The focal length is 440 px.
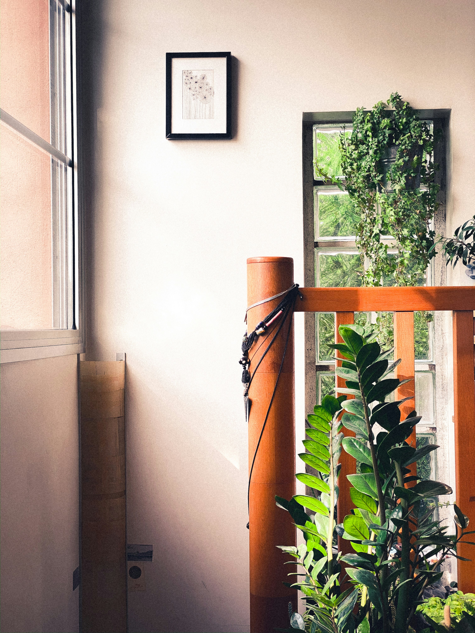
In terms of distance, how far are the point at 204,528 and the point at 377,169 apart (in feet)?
5.25

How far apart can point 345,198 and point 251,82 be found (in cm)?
61

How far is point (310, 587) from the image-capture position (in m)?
0.81

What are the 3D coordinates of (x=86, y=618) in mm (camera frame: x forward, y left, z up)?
(1717, 590, -1180)

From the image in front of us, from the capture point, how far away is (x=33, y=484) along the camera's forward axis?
4.70 feet

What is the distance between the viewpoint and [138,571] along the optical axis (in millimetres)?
1797

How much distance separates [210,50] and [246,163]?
0.48 meters

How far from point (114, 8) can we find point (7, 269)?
4.05 feet

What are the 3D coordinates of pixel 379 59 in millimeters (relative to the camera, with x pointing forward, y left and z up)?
(1761, -570, 1031)

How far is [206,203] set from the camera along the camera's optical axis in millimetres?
1806

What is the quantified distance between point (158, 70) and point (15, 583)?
190 centimetres

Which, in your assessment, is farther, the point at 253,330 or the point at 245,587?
the point at 245,587

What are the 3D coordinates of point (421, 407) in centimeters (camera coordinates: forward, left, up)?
(191, -80, -39)

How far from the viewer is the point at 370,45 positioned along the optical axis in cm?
176

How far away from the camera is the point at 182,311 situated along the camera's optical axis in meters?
1.82

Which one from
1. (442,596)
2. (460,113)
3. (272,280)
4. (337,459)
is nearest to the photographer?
(337,459)

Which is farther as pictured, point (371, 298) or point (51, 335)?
point (51, 335)

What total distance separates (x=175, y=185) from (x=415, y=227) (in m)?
0.97

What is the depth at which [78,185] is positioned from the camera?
5.88 feet

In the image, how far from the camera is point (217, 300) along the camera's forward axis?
5.95ft

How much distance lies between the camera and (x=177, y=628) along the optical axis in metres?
1.79

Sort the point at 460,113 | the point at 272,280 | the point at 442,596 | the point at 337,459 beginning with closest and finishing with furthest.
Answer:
the point at 337,459
the point at 272,280
the point at 442,596
the point at 460,113

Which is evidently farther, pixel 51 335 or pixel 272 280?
pixel 51 335
